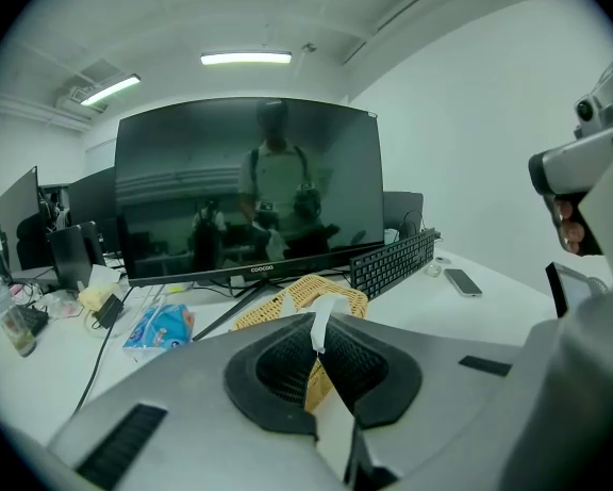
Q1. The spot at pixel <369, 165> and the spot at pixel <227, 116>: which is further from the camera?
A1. The spot at pixel <369, 165>

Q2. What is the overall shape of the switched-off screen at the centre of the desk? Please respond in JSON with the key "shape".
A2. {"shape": "rectangular"}

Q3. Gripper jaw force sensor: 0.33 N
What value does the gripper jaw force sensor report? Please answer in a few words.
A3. 0.33 N

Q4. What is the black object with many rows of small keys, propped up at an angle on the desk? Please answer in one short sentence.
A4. It is a computer keyboard.

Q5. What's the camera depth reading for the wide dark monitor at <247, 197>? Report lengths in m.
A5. 0.287 m

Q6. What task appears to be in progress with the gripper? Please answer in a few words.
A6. Handling a woven basket

